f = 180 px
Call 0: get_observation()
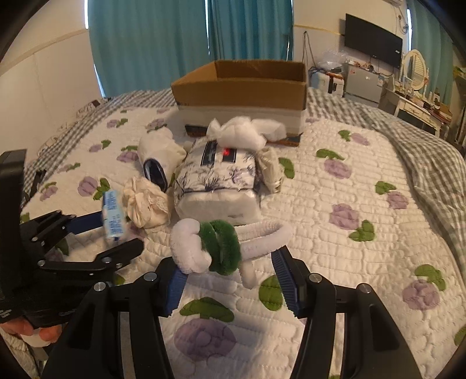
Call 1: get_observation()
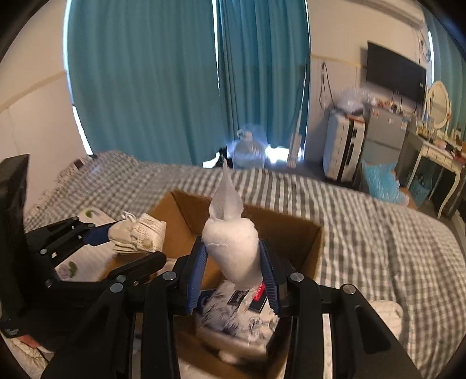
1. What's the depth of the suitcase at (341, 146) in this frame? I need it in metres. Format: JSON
{"answer_m": 1.228}
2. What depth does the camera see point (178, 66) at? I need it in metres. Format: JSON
{"answer_m": 1.025}
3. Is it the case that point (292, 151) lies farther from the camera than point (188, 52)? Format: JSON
{"answer": true}
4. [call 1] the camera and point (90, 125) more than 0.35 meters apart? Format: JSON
{"answer": true}
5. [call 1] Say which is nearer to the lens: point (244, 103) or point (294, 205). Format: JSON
{"answer": "point (294, 205)"}
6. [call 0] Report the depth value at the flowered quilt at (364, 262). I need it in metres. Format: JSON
{"answer_m": 0.142}
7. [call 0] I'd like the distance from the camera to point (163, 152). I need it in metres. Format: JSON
{"answer_m": 0.241}
